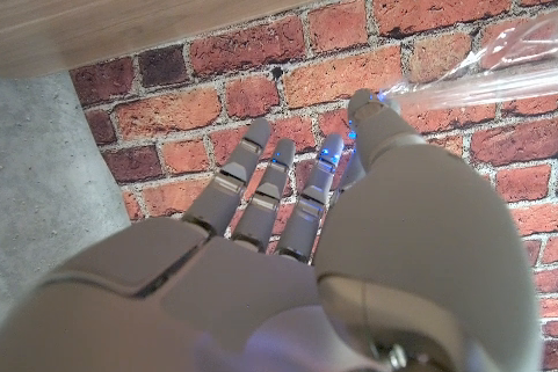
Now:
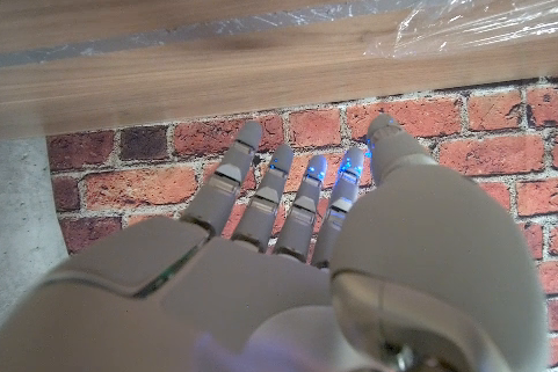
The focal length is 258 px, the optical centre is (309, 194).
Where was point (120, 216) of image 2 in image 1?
[154, 144]
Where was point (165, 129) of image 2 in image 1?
[180, 48]
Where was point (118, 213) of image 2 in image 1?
[152, 142]
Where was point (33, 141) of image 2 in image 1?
[59, 79]
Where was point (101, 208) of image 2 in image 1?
[136, 137]
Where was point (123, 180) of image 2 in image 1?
[150, 108]
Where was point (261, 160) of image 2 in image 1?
[282, 72]
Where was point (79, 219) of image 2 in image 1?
[118, 150]
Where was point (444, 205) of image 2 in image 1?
moved
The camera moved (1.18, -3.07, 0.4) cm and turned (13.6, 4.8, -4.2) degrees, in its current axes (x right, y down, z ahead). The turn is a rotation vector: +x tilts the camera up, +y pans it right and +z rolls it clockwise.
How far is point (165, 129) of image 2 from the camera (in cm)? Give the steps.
Same point in image 1: (180, 48)
Lens distortion: small, but non-square pixels can throw off triangulation
Estimated depth ≈ 43.8 cm
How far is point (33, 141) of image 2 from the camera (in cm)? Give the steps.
Same point in image 1: (59, 79)
Lens distortion: small, but non-square pixels can throw off triangulation
Estimated depth ≈ 50.1 cm
